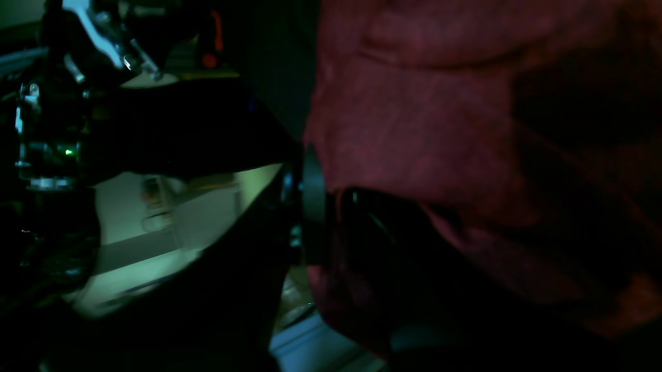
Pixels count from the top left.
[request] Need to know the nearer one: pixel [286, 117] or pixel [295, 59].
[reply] pixel [295, 59]
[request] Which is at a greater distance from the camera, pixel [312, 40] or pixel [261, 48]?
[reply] pixel [261, 48]
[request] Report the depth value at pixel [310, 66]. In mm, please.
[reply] 235
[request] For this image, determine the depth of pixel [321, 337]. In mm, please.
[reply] 241
